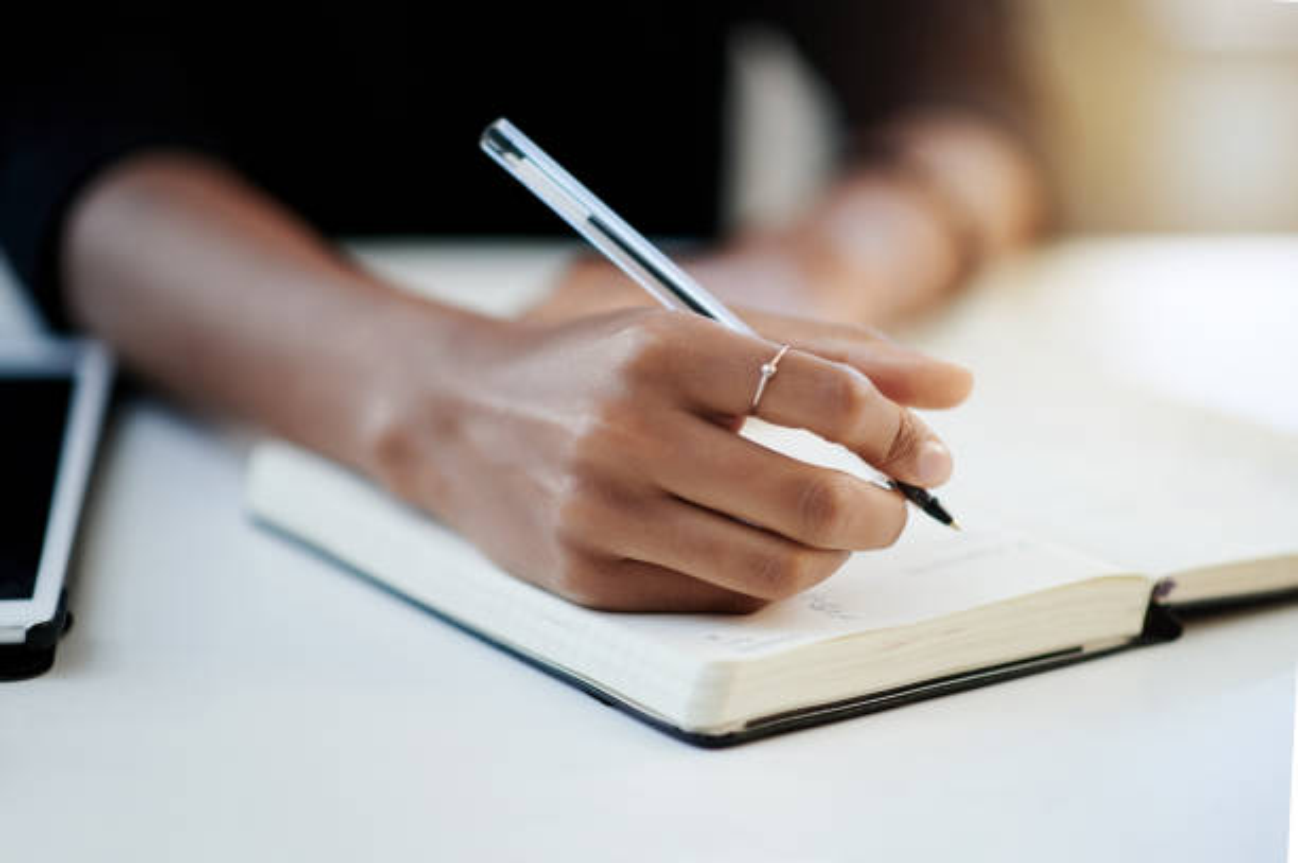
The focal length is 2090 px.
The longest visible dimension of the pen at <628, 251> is 134 mm.
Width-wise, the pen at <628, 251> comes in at 8 mm.
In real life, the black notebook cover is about 198 mm long.
